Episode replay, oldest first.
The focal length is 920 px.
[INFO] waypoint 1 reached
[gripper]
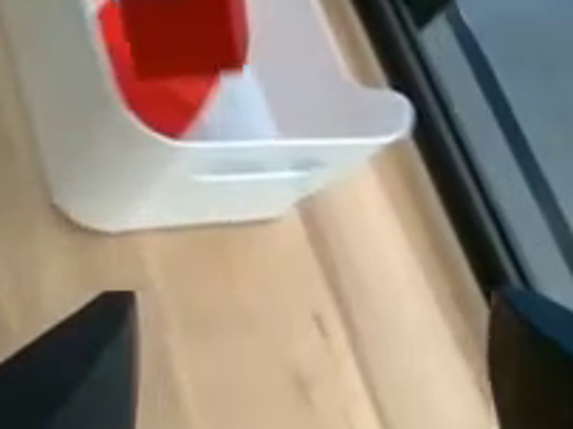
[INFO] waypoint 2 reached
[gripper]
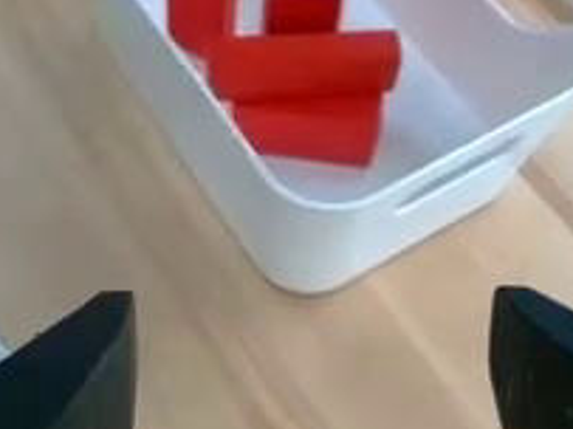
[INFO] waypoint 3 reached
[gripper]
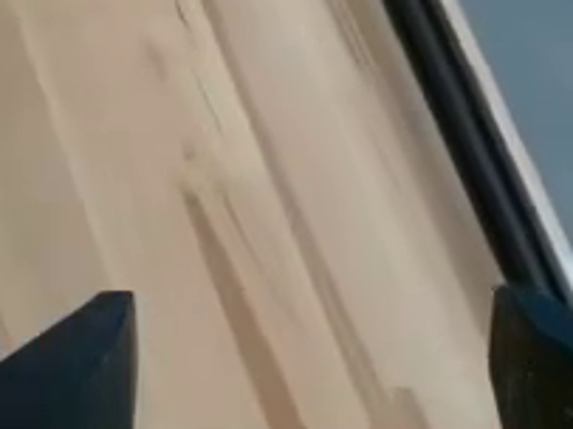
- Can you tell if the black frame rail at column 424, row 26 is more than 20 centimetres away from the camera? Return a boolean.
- True
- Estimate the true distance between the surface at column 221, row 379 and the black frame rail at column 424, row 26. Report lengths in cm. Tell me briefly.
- Straight line: 20.7 centimetres.
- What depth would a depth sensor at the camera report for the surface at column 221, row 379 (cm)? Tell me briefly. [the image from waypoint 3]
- Looks like 39.9 centimetres.
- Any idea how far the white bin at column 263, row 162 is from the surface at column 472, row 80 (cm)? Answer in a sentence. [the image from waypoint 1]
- It comes to 192.9 centimetres.
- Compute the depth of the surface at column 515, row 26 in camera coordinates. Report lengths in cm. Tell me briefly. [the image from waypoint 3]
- Looks like 167.5 centimetres.
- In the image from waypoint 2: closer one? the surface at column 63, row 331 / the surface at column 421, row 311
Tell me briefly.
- Looks like the surface at column 63, row 331.
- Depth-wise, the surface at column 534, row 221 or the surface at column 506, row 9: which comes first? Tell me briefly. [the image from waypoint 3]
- the surface at column 534, row 221
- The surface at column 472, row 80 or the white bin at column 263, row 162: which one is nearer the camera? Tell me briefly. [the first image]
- The white bin at column 263, row 162, it seems.
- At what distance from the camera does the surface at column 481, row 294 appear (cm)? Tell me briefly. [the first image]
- Estimated at 48.0 centimetres.
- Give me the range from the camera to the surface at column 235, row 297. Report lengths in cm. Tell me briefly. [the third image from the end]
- Approximately 39.5 centimetres.
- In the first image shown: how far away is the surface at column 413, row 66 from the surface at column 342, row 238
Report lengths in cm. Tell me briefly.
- Roughly 12.9 centimetres in a straight line.
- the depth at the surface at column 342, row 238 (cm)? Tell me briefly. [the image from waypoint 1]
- 44.8 centimetres from the camera.
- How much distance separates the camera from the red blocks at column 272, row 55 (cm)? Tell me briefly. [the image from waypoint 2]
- Close to 35.8 centimetres.
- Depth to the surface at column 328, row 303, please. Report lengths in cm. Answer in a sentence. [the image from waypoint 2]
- Its depth is about 36.6 centimetres.
